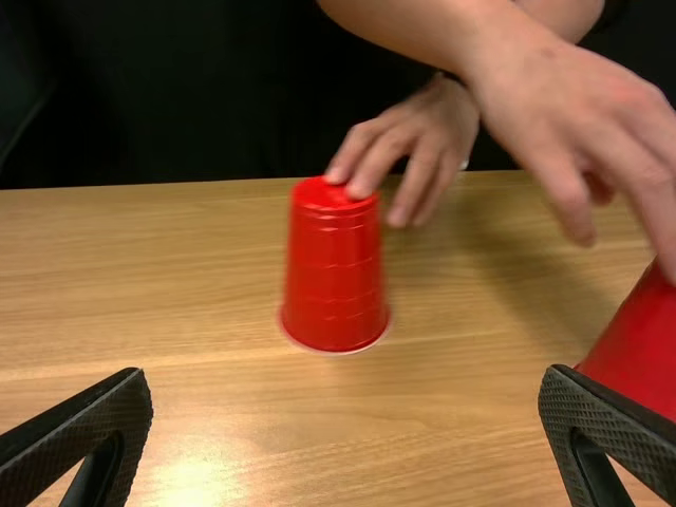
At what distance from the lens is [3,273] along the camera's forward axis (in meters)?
0.397

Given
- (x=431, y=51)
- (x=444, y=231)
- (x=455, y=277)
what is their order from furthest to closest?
(x=444, y=231) > (x=455, y=277) > (x=431, y=51)

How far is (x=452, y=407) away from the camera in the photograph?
273mm

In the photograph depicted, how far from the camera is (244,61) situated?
0.576 m

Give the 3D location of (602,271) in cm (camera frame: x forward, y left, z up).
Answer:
(41.3, -26.3, -2.1)

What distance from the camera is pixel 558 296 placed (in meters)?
0.378

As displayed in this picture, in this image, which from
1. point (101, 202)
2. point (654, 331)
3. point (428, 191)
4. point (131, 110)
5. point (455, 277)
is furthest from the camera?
point (131, 110)

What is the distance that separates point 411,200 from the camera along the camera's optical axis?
317mm

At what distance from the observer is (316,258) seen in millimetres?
293

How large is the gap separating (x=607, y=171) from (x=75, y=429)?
24.8 centimetres

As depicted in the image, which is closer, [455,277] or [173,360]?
[173,360]

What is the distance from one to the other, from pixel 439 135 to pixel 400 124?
3.2cm

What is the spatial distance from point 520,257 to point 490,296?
0.086 metres

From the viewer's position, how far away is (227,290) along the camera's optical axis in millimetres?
379

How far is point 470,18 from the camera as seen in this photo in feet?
0.848

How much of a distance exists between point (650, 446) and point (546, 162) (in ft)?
0.659

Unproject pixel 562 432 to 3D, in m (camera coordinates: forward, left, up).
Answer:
(0.074, -0.040, -0.033)

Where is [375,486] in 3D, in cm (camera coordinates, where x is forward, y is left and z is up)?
(22.7, -1.9, -13.0)

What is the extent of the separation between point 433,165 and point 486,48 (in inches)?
3.54

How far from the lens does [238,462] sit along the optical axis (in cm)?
23.9

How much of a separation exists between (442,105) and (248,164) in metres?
0.388

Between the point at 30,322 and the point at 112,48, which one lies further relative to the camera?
the point at 112,48

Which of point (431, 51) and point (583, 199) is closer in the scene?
point (583, 199)
